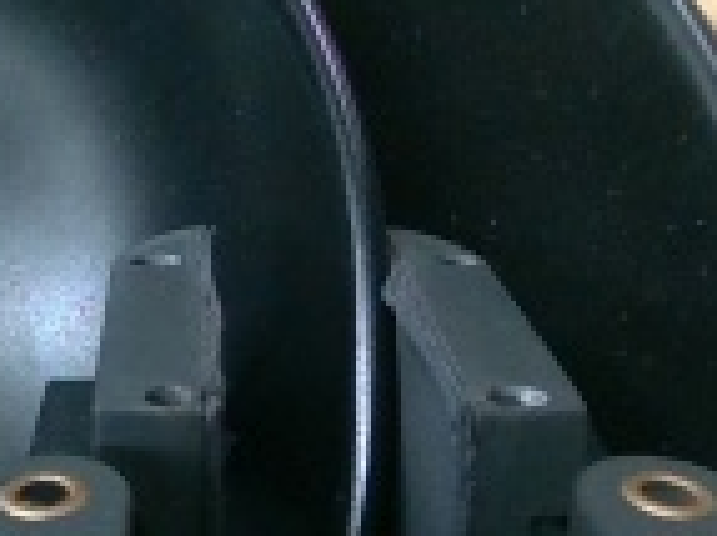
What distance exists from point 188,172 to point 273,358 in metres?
0.038

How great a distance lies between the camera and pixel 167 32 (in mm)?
139

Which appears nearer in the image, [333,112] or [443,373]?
[443,373]

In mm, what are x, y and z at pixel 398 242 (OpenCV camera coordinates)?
(3, -2, 99)

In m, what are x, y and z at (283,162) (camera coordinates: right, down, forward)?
(-0.008, -0.011, 0.110)

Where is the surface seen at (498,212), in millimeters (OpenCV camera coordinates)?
(13, -5, 107)

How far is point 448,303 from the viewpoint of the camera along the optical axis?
88 millimetres

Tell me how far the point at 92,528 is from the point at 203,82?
77mm

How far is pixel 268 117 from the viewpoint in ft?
0.377

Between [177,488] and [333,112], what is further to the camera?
[333,112]

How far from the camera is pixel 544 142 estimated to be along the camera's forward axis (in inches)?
4.05

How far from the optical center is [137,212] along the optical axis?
0.140 metres

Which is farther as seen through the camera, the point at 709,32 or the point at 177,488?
the point at 709,32

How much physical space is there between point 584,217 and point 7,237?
0.302 feet

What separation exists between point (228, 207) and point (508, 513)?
5.6 cm

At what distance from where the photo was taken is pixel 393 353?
0.091m

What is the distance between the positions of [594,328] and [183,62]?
0.065m

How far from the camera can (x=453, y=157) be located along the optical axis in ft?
0.373

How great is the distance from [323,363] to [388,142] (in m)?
0.034

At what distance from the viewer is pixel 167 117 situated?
13.8 cm

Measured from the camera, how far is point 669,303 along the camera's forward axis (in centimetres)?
9.2
